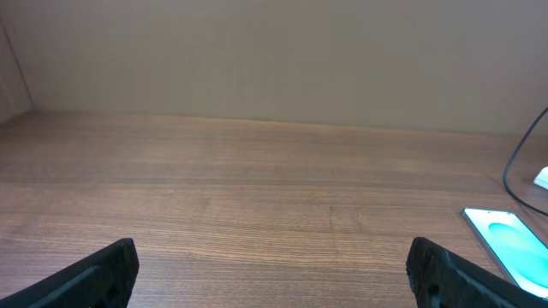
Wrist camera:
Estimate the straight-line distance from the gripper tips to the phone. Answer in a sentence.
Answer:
Distance is 15 inches.
